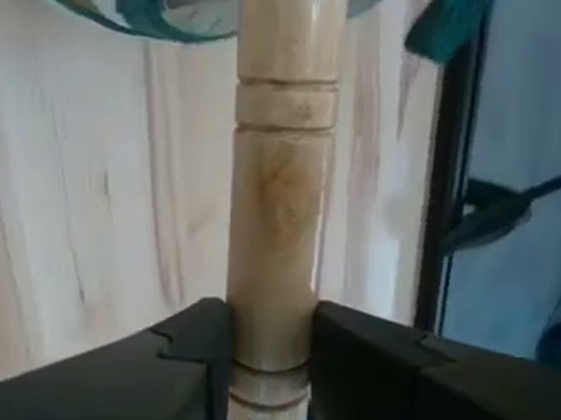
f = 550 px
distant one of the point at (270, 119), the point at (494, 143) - the point at (494, 143)
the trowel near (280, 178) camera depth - 8.2 centimeters
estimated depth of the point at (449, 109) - 42.5 centimeters
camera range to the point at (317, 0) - 7.6 centimeters
